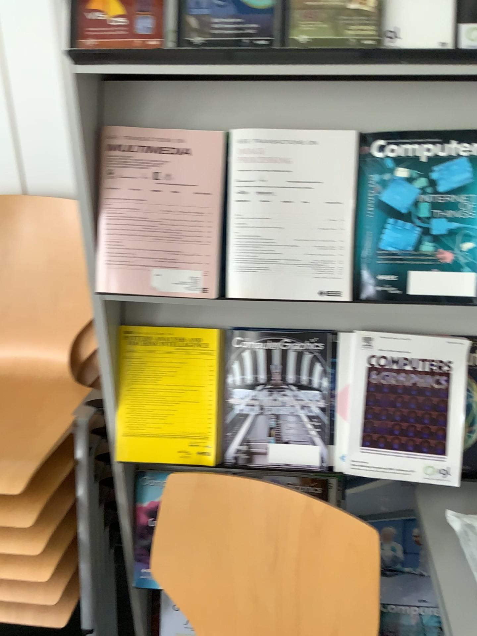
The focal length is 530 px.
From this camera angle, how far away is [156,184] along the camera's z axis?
0.88 meters

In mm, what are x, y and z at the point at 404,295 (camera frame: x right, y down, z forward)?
(277, -25, 875)

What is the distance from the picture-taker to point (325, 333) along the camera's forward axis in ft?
3.38

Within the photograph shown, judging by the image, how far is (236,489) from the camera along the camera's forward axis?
0.99 meters

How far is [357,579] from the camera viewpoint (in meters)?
0.90

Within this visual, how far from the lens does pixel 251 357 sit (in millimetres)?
1036

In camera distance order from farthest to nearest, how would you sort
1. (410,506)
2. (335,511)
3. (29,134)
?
(29,134), (410,506), (335,511)

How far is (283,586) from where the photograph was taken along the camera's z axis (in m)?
0.98

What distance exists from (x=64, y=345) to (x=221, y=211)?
2.10 ft

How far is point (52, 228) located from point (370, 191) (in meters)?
0.76

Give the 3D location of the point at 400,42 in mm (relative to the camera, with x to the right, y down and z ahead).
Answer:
(222, -366, 721)

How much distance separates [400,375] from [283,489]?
1.01 ft

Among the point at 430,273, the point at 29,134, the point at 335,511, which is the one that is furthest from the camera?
the point at 29,134

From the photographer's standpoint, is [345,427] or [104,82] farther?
[345,427]

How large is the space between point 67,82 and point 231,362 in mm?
699

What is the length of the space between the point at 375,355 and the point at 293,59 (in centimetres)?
55

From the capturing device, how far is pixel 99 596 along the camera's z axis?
4.62 feet

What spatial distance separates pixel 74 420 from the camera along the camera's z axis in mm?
1104

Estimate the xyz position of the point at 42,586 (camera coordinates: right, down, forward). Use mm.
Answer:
(-411, 579, 1112)

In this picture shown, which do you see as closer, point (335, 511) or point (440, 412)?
point (335, 511)

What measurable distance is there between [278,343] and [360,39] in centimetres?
54

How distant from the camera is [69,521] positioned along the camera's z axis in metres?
1.11

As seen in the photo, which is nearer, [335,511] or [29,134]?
[335,511]
